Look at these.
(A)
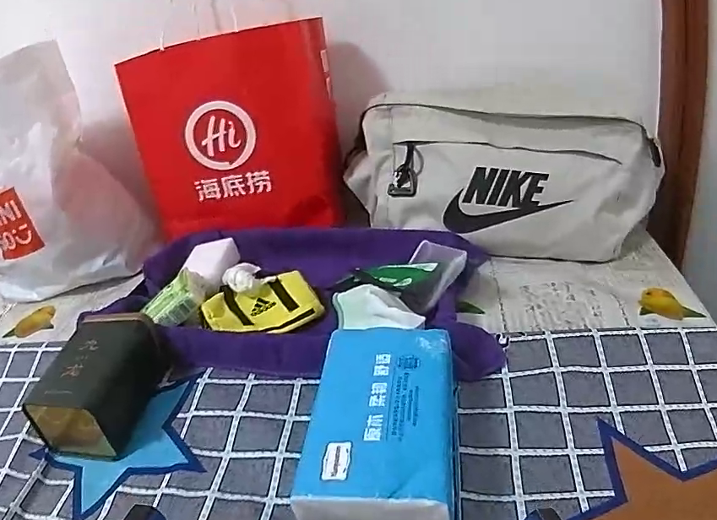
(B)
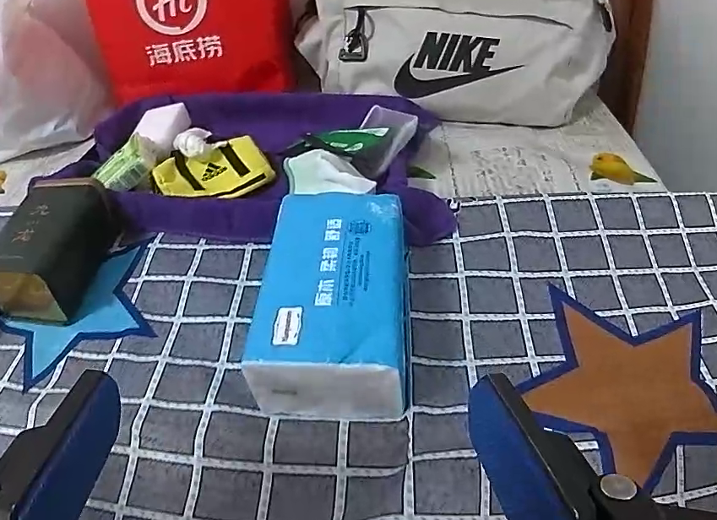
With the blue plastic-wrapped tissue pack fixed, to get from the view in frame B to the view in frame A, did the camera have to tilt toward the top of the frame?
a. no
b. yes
b.
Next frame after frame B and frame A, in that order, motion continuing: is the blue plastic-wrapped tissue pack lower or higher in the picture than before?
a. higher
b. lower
b.
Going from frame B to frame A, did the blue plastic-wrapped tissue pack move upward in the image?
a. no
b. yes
a.
